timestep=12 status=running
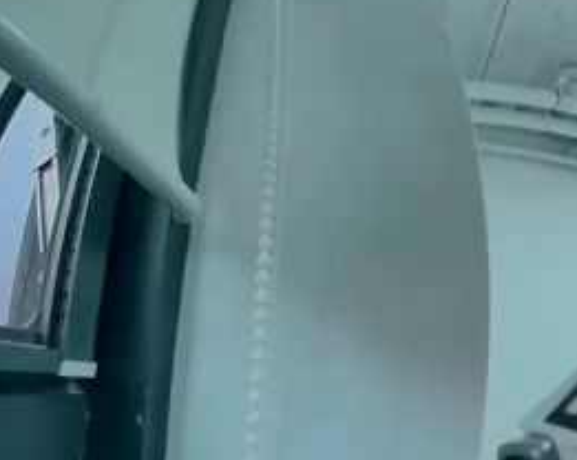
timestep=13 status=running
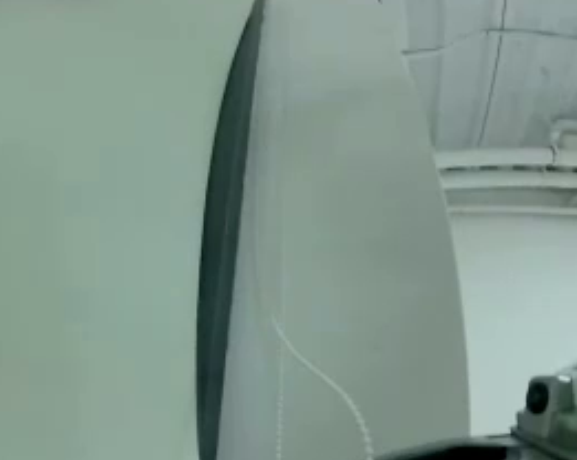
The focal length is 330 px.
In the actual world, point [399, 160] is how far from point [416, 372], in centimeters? 24.3 cm
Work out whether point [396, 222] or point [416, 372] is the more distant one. Point [396, 222]
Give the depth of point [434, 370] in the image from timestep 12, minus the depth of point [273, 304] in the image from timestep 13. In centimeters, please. -13.5 cm
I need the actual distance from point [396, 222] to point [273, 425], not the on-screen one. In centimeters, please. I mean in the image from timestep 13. 24.1 cm
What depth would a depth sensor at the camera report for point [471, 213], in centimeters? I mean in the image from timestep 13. 212.2 cm
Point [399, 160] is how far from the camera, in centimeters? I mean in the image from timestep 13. 40.3 cm
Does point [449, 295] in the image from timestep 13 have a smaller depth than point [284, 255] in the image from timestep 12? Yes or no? No
